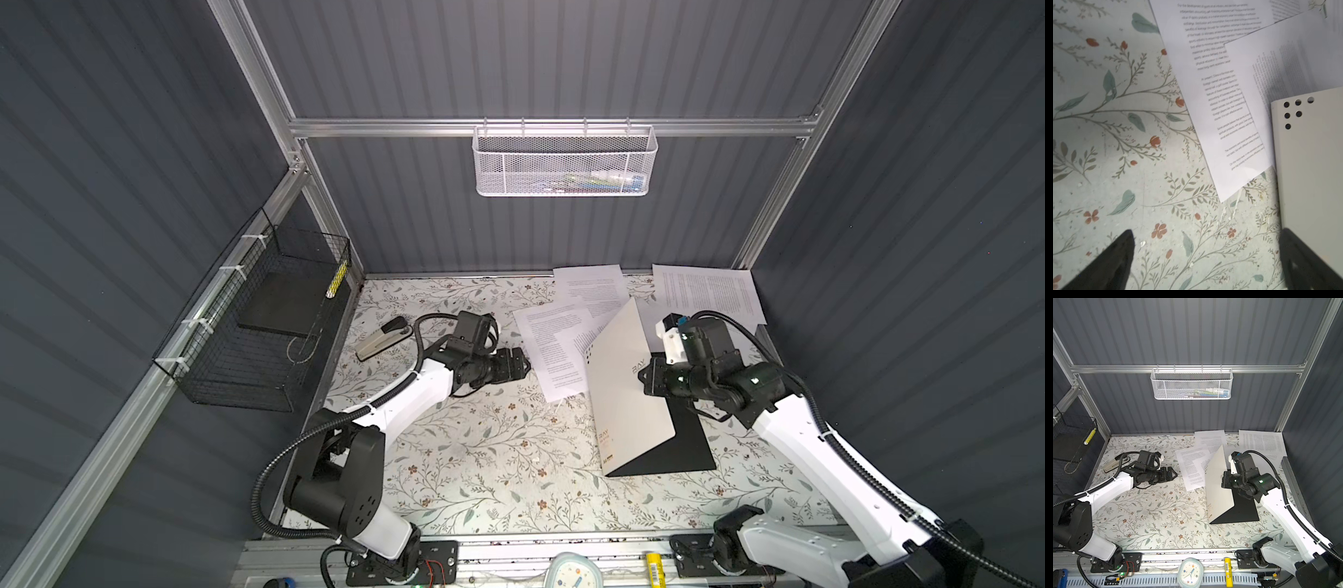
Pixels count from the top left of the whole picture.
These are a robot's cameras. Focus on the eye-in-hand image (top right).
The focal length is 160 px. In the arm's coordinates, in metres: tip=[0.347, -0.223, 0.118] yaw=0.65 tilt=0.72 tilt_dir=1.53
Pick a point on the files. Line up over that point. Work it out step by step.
Files: at (1213, 75)
Spot straight below the gripper: (1160, 200)
Offset right in the image ≈ 0.067 m
Offset up in the image ≈ 0.148 m
Image right, in the arm's axes = (cos(yaw), sin(yaw)) = (cos(0.65), sin(0.65)) = (0.796, 0.605)
Image up, in the arm's axes = (-sin(yaw), cos(yaw)) = (-0.605, 0.796)
Move = offset right · image right + offset up · image up = 0.067 · (0.796, 0.605) + 0.148 · (-0.605, 0.796) = (-0.036, 0.158) m
New position = tip + move = (0.347, -0.223) + (-0.036, 0.158) = (0.311, -0.065) m
Distance to move = √((-0.036)² + 0.158²) = 0.162 m
Lined up before the move (within 0.02 m)? 0.162 ≥ 0.02, so no
